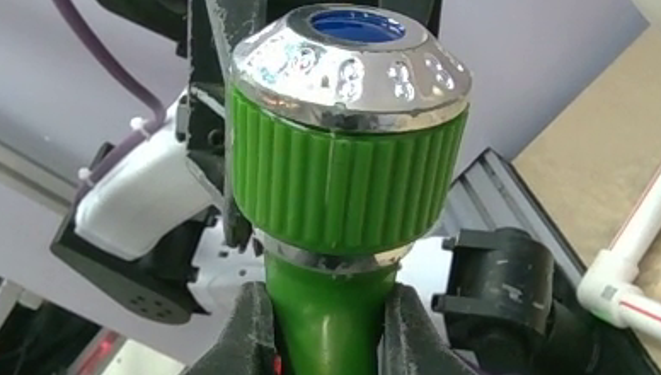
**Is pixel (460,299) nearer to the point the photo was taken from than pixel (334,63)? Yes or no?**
No.

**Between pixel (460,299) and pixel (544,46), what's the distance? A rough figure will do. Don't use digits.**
Three hundred sixty-five millimetres.

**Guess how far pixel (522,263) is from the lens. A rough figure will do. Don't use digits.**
Four hundred ninety-seven millimetres.

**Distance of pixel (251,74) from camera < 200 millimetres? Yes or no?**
Yes.

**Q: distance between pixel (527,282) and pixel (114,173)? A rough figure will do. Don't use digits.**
Two hundred seventy-nine millimetres.

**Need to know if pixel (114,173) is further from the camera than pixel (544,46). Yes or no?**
No.

